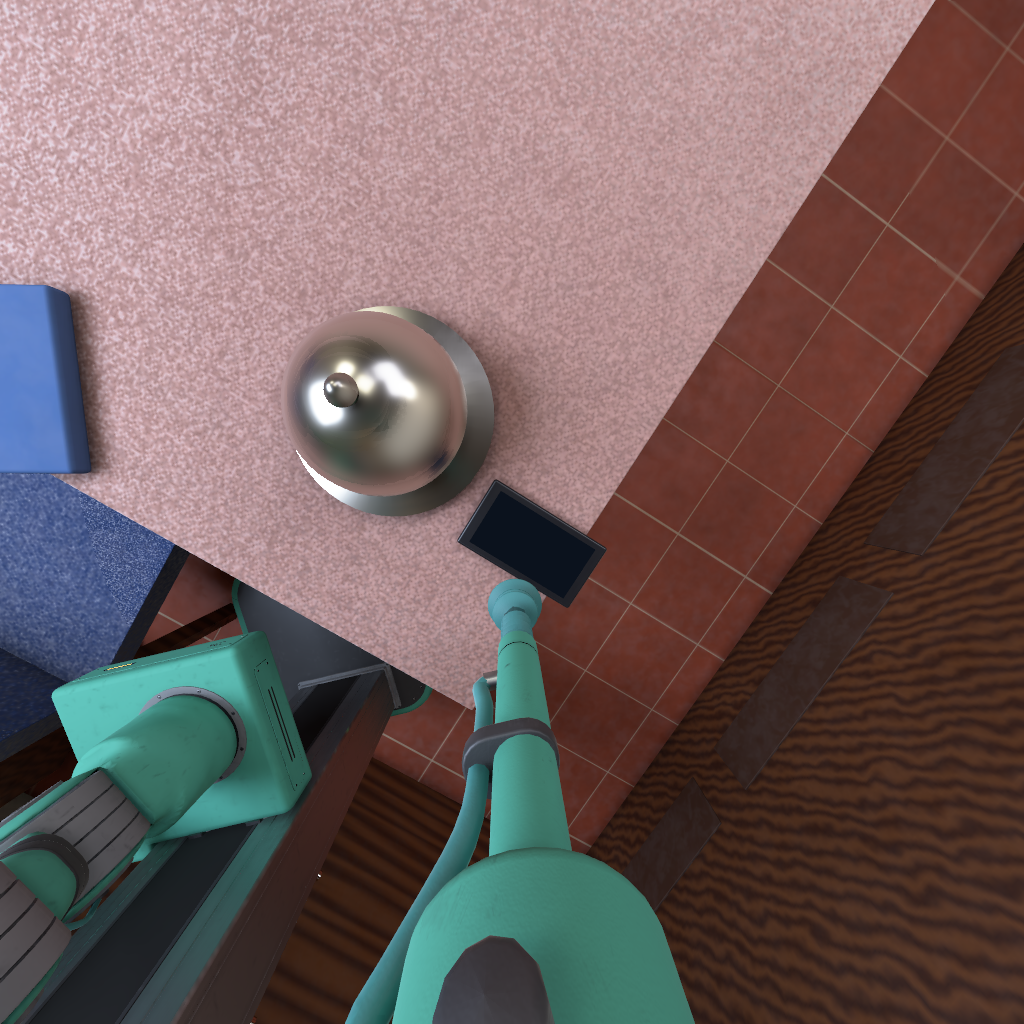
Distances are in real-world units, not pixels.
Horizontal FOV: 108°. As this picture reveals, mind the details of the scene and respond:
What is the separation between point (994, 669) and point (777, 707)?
1.544 feet

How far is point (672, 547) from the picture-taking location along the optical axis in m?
1.310

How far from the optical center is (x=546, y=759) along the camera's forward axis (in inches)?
3.80

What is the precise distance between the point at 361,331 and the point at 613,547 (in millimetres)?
1120

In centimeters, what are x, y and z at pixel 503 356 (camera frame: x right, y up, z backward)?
(-1.1, 19.9, -47.3)

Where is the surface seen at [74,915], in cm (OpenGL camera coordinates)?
(-45.9, -42.3, -38.7)

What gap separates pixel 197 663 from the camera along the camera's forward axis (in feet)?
1.884

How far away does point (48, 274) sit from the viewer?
45.0 centimetres

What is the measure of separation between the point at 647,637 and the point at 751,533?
0.524m

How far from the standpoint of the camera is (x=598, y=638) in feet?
4.407

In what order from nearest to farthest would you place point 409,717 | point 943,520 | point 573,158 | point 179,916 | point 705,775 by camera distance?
point 573,158, point 179,916, point 943,520, point 705,775, point 409,717

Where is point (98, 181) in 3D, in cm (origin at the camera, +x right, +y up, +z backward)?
(-49.3, 39.4, -43.9)

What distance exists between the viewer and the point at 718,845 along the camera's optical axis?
103.4cm

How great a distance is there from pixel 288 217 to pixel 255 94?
0.136 metres

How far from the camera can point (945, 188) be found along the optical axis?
3.908ft

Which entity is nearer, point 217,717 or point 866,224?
point 217,717

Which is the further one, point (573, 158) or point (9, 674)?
point (9, 674)

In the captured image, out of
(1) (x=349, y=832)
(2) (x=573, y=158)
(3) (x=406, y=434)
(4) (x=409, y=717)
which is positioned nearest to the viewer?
(3) (x=406, y=434)

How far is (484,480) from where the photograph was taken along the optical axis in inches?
19.32

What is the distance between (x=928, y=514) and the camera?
3.333 ft

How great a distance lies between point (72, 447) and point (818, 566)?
5.800 feet

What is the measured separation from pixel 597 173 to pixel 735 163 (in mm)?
171

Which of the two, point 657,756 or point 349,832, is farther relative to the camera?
point 657,756
